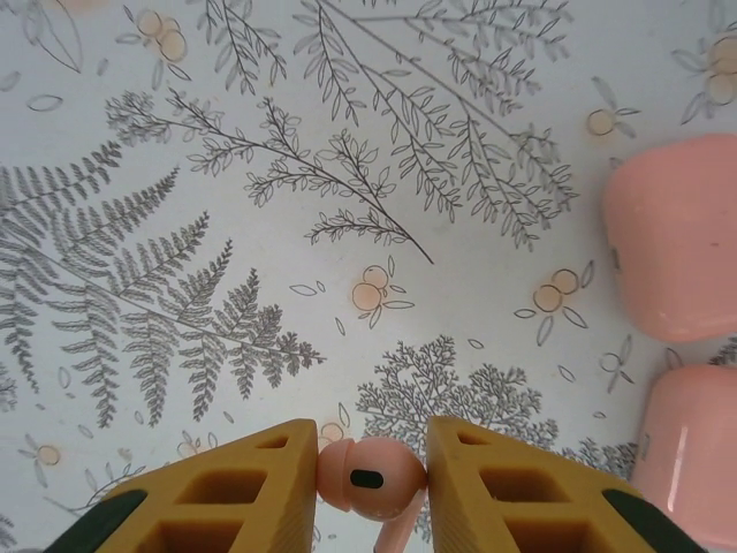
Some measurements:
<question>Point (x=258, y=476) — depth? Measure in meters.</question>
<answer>approximately 0.071 m</answer>
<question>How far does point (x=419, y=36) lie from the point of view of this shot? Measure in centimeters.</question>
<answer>approximately 14.4 cm</answer>
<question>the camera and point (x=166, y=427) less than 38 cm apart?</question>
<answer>yes</answer>
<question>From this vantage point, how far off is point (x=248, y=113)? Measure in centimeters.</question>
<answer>approximately 15.1 cm</answer>
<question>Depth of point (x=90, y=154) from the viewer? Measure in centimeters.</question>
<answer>approximately 15.7 cm</answer>
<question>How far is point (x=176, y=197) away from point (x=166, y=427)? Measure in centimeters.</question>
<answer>approximately 8.6 cm</answer>
